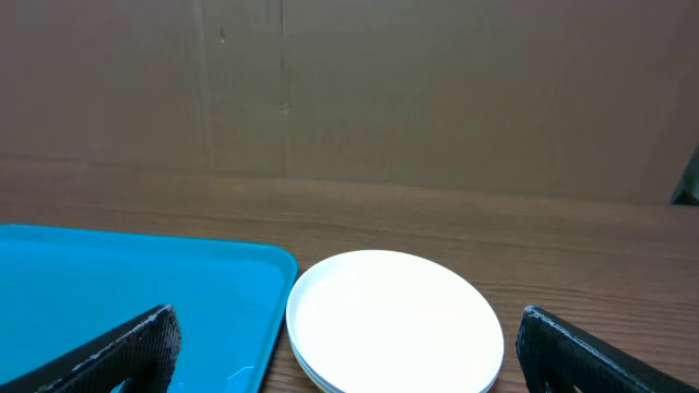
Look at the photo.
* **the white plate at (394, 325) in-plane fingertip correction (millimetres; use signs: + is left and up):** (-44, -177)
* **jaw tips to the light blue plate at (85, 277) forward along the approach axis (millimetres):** 236
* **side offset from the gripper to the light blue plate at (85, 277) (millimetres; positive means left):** 286
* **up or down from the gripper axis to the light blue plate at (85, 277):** down
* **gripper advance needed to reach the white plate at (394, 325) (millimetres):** 178
